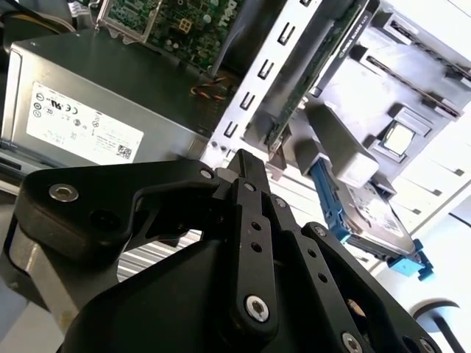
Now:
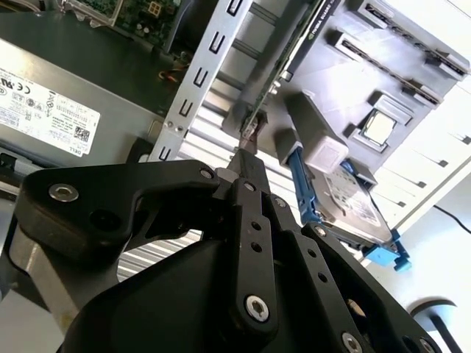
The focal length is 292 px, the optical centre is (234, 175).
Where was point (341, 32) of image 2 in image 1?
[365, 48]
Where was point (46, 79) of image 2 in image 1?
[93, 100]
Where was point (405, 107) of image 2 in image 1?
[425, 119]
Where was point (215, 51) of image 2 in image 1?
[263, 76]
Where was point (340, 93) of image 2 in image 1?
[361, 105]
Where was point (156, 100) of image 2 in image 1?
[196, 119]
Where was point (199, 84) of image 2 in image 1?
[245, 107]
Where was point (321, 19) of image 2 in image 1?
[351, 38]
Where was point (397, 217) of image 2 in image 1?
[412, 224]
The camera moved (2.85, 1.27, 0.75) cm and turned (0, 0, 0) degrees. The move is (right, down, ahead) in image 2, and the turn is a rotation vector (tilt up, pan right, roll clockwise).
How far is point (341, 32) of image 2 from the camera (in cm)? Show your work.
Match in image 1: (365, 48)
Lens distortion: small
Without the rotation = (365, 48) rotated by (0, 0, 0) degrees = (365, 48)
Parallax in x = 365 - 341 = 24 px
Pixels from centre = 365 - 234 = 131 px
Depth = (focal length · move right - pixels from centre · move ahead) / parallax = (292 · 2.85 - 131 · 0.75) / 24 = (832.2 - 98.25) / 24 = 733.95 / 24 = 30.6 cm
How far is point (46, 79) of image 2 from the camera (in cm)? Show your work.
Match in image 1: (93, 100)
Lens distortion: small
Without the rotation = (93, 100) rotated by (0, 0, 0) degrees = (93, 100)
Parallax in x = 93 - 46 = 47 px
Pixels from centre = 93 - 234 = -141 px
Depth = (focal length · move right - pixels from centre · move ahead) / parallax = (292 · 2.85 - (-141) · 0.75) / 47 = (832.2 - (-105.75)) / 47 = 937.95 / 47 = 20.0 cm
